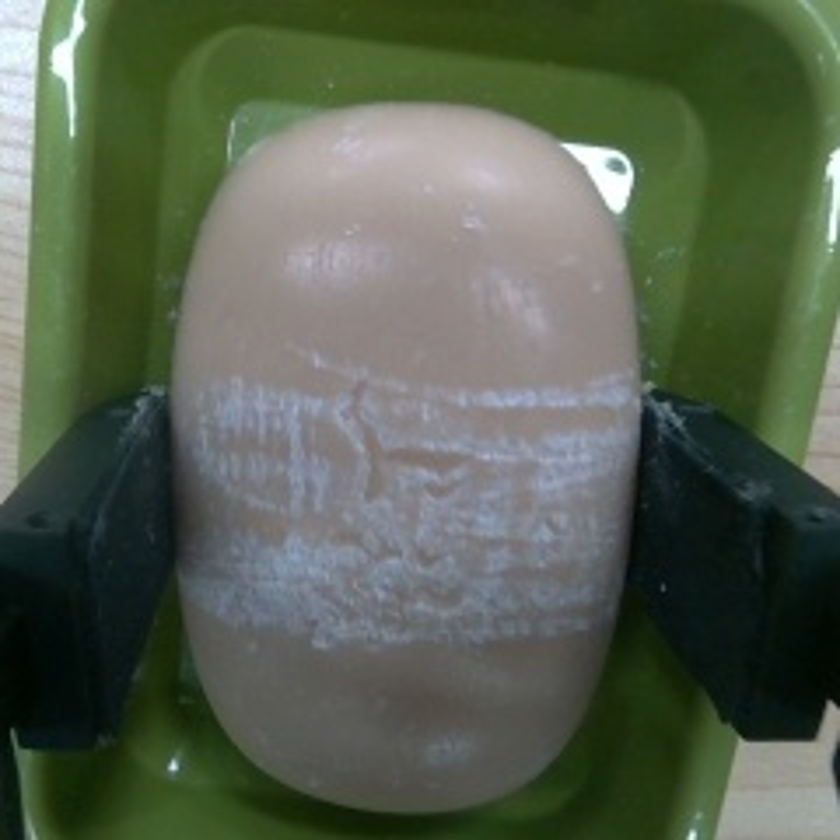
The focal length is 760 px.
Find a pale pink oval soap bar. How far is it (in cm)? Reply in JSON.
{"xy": [404, 397], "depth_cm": 7.6}
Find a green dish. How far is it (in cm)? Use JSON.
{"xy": [708, 96], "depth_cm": 8.9}
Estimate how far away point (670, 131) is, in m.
0.095
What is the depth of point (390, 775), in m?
0.086
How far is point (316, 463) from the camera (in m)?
0.078
